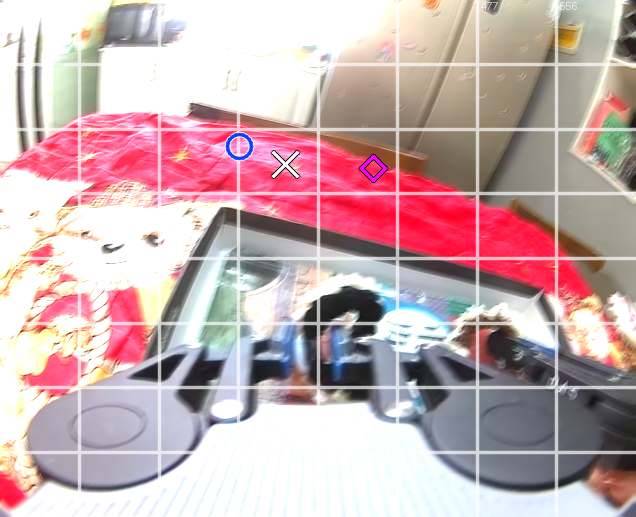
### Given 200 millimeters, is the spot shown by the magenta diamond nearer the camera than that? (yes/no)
No.

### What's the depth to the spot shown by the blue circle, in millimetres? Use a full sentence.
In this image, the depth of the spot shown by the blue circle is roughly 356 millimeters.

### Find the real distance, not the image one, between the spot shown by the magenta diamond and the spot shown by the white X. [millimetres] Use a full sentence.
The real-world distance between the spot shown by the magenta diamond and the spot shown by the white X is approximately 144 millimeters.

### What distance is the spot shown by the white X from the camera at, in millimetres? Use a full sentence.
Relative to the camera, the spot shown by the white X sits at a depth of 340 millimeters.

